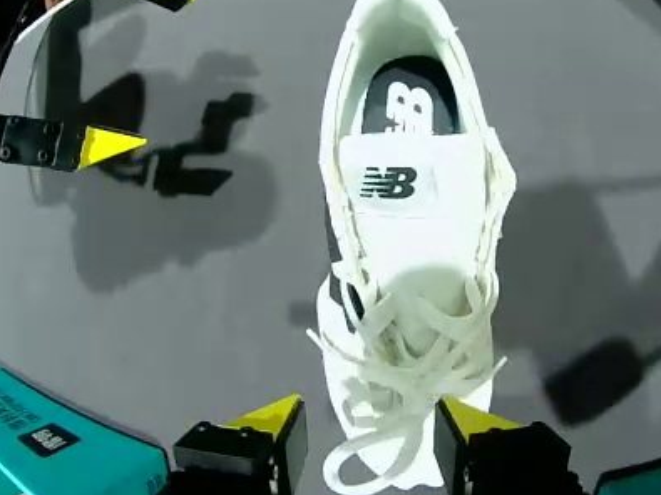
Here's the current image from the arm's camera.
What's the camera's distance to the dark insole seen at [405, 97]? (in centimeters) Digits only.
20.3
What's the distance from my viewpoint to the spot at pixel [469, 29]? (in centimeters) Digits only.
24.2
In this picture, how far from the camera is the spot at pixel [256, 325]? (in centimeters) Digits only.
25.7
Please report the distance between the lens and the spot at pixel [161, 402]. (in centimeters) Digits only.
27.1
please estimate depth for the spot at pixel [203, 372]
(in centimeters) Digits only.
26.3
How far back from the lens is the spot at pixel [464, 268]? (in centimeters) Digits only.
15.7
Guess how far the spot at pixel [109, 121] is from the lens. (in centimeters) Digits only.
30.8
